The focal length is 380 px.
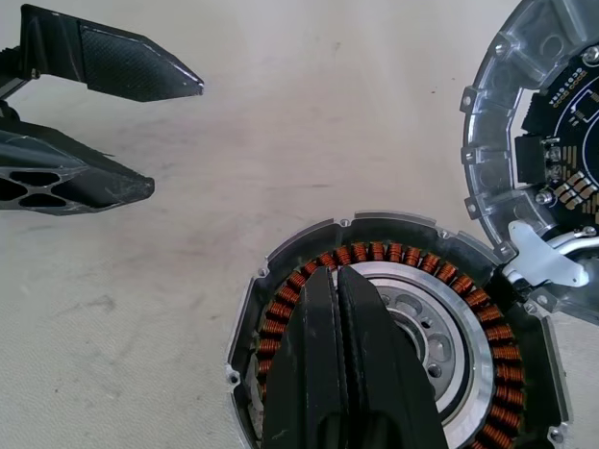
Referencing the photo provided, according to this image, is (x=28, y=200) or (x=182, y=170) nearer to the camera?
(x=28, y=200)

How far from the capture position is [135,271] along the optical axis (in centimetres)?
14.9

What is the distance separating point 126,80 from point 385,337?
0.149m

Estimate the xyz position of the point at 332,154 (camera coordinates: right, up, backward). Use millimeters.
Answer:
(16, 34, -186)

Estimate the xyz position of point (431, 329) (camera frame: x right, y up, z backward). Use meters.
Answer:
(0.038, -0.030, -0.109)

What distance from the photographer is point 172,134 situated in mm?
200

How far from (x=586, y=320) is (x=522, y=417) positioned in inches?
1.17

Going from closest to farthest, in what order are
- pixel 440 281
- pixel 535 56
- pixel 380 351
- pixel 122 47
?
pixel 380 351
pixel 535 56
pixel 440 281
pixel 122 47

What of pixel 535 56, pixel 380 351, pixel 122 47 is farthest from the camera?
pixel 122 47

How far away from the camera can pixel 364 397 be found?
0.062 metres

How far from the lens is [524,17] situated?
0.089 metres

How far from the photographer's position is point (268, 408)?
6.4 centimetres

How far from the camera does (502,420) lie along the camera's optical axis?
0.320 feet

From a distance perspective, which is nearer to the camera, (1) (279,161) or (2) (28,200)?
(2) (28,200)

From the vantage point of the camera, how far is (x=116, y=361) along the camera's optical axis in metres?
0.128

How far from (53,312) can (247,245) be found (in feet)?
0.254

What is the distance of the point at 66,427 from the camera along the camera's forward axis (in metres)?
0.116

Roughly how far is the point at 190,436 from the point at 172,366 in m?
0.023

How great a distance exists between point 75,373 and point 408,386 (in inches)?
4.56

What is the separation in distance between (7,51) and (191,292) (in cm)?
12.0

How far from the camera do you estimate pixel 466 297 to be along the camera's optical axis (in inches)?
4.51

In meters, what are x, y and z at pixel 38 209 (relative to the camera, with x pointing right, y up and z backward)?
(-0.083, 0.005, -0.117)

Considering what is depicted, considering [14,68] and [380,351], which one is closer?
[380,351]
